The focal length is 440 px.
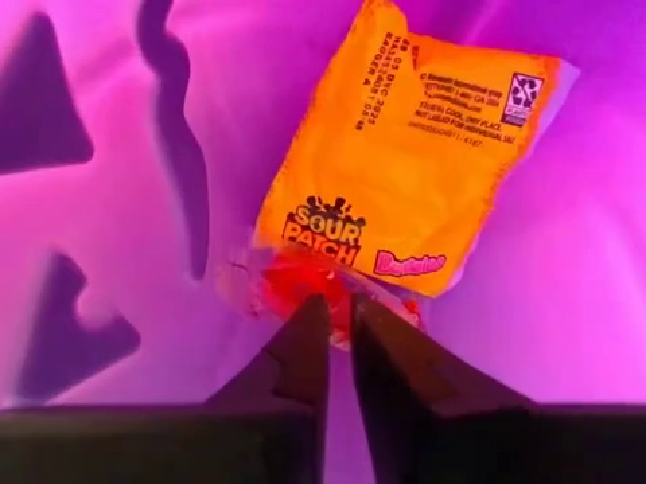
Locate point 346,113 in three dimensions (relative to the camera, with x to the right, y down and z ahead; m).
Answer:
(0.006, -0.033, 0.111)

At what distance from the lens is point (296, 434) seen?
0.04 m

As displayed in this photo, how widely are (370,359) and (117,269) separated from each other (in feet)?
0.29

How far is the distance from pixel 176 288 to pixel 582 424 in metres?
0.12

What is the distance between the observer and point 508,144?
0.363ft

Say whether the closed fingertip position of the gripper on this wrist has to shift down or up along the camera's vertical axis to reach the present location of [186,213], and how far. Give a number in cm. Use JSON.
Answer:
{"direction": "up", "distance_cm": 2.8}

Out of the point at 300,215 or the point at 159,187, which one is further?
the point at 159,187

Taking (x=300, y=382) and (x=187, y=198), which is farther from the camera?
(x=187, y=198)

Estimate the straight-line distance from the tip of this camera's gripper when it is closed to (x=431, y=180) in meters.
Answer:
0.04

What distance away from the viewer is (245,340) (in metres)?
0.14

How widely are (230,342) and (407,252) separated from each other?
0.06m

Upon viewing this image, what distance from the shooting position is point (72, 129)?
14.6 centimetres

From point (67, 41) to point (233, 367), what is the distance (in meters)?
0.14

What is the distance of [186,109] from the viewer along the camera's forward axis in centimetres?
16.5

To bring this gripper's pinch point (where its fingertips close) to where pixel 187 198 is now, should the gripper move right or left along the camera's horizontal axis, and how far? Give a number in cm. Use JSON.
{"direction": "left", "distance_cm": 5.2}

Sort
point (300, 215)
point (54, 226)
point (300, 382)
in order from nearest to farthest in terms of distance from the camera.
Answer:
point (300, 382) → point (300, 215) → point (54, 226)

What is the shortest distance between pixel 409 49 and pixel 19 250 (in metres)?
0.12

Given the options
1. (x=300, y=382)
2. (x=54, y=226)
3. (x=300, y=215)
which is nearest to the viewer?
(x=300, y=382)

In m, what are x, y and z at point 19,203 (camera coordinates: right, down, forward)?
(-0.095, -0.012, 0.130)

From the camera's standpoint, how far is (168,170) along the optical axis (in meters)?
0.15

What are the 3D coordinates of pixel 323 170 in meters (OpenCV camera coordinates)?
(0.000, -0.018, 0.110)

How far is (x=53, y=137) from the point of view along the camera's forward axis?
14.3cm

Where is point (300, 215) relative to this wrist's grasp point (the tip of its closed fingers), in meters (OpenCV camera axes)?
(-0.011, -0.025, 0.000)

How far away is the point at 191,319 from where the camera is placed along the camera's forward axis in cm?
13.3

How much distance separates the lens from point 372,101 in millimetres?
111

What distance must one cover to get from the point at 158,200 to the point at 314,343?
0.10 meters

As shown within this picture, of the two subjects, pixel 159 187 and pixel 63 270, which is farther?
pixel 159 187
